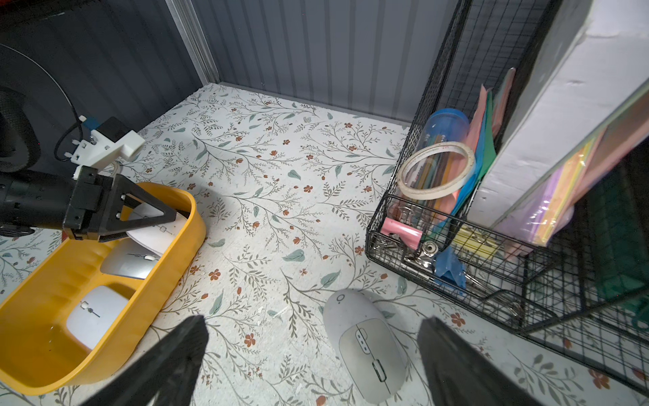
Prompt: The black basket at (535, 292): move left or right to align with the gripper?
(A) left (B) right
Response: (A) left

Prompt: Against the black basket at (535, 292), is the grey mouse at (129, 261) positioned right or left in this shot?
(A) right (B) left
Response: (B) left

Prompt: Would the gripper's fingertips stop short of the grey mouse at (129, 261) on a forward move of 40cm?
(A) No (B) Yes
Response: (A) No

